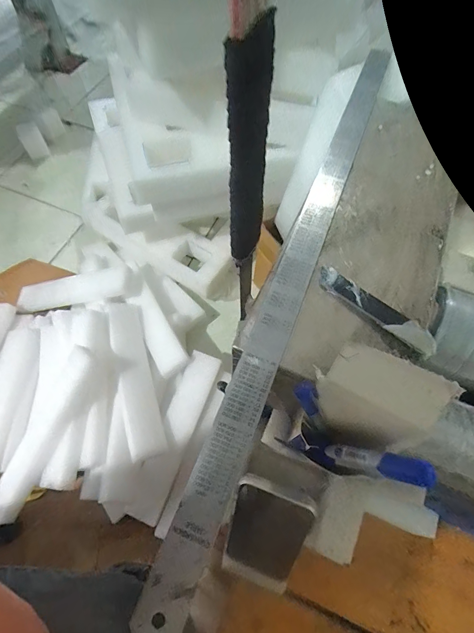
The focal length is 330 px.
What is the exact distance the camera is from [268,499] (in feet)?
1.63

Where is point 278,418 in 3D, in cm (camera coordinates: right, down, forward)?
(3.8, 9.2, 30.0)

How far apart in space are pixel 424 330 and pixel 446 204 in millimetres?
142

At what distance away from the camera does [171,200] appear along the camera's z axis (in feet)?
2.50

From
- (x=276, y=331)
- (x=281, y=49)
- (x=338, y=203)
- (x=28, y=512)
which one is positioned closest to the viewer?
(x=276, y=331)

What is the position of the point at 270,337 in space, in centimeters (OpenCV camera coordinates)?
(2.5, 1.6, 24.9)

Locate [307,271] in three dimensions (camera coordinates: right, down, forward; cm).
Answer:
(5.8, -3.7, 27.6)

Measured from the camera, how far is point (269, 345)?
0.25 m

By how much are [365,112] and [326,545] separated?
1.448ft

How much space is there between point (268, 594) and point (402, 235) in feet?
1.49

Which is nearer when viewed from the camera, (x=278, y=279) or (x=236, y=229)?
(x=236, y=229)

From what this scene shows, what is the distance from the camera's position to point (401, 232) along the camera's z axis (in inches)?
11.85

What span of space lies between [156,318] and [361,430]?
664mm

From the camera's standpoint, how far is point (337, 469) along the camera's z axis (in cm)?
26.7

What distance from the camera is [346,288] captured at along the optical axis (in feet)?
0.88

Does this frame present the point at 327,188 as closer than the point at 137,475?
Yes

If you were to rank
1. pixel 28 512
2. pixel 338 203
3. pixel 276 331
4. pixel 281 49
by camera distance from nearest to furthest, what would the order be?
pixel 276 331
pixel 338 203
pixel 281 49
pixel 28 512

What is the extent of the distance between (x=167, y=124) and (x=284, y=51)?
0.27 m

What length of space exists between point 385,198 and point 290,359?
0.628ft

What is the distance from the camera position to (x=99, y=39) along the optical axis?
4.581ft

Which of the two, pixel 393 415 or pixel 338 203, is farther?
pixel 338 203

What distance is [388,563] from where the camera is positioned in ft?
1.42

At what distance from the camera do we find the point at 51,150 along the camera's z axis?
1.24m
